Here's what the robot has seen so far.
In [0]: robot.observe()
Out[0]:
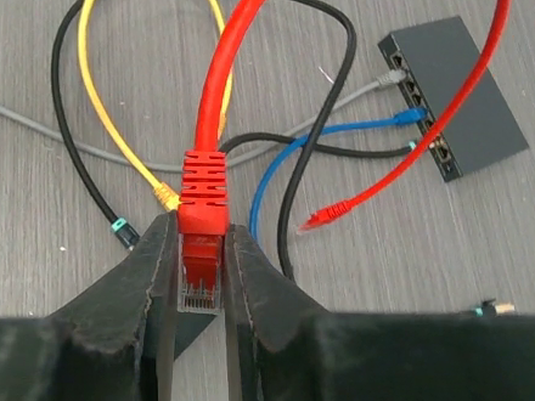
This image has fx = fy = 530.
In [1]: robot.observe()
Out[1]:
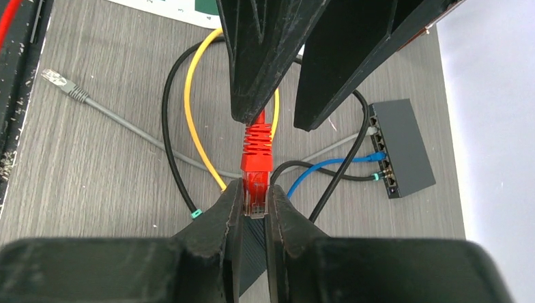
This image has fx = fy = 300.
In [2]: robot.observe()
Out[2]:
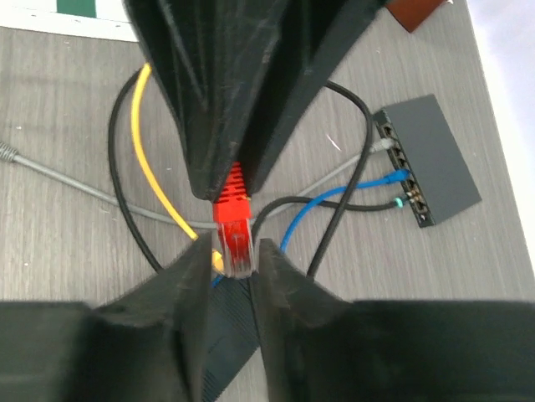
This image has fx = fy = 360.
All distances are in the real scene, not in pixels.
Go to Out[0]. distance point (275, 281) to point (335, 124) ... 41.6 centimetres.
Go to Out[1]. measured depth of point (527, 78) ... 54.3 centimetres.
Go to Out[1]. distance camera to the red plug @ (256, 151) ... 13.5 centimetres.
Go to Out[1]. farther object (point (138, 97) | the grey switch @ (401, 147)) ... The grey switch @ (401, 147).
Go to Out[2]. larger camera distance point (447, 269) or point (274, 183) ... Point (447, 269).
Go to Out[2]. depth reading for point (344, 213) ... 42.2 centimetres.
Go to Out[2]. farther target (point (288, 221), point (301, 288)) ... Point (288, 221).
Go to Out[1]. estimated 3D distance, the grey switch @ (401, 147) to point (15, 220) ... 50.7 centimetres.
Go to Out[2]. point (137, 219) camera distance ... 31.8 centimetres.
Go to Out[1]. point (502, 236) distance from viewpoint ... 53.5 centimetres.
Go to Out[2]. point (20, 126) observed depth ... 29.1 centimetres.
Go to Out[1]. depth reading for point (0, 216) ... 24.5 centimetres.
